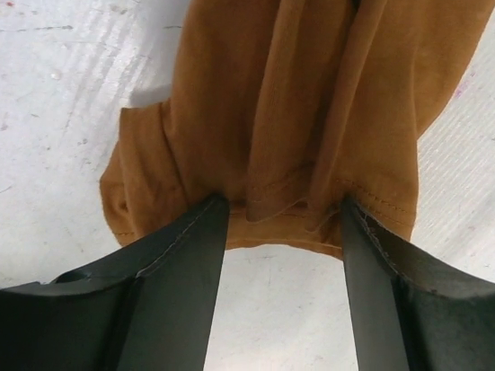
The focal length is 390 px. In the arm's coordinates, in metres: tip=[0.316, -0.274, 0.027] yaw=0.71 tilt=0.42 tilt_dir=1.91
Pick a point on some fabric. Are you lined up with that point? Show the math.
Fabric: at (335, 24)
Where the gripper would land: (281, 204)
Gap right in the picture ≈ 0.016 m
Gap up in the picture ≈ 0.066 m
Picture right, in the arm's axes = (cos(yaw), sin(yaw)) = (cos(0.71), sin(0.71)) = (0.758, 0.652)
Picture up, in the arm's axes = (-sin(yaw), cos(yaw)) = (-0.652, 0.758)
Move = gap right · picture right + gap up · picture up = 0.016 · (0.758, 0.652) + 0.066 · (-0.652, 0.758) = (-0.031, 0.060) m
New position = tip + move = (0.316, -0.274) + (-0.031, 0.060) = (0.285, -0.214) m
Distance to move = √((-0.031)² + 0.060²) = 0.068 m
Lined up (within 0.02 m)? 0.068 ≥ 0.02, so no
